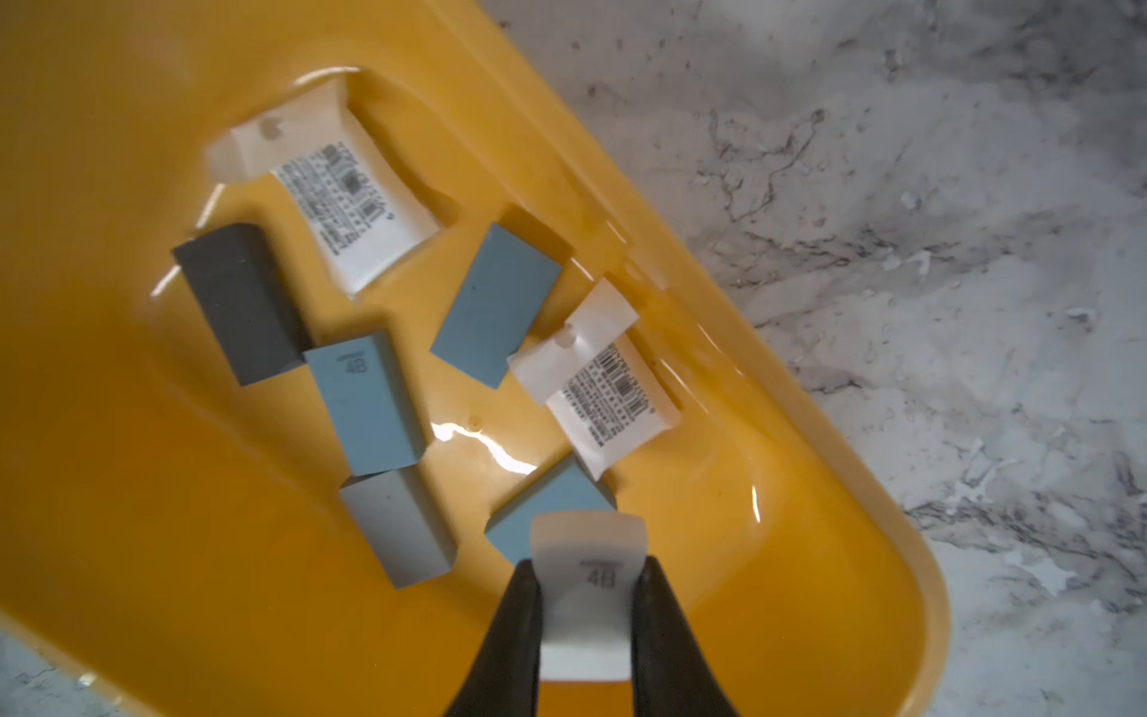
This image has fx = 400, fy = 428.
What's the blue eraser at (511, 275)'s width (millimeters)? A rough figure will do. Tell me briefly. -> Somewhere near 24 mm.
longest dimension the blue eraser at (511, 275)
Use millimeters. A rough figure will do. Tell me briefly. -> It's 44 mm long.
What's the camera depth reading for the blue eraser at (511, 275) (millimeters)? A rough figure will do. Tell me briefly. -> That's 126 mm.
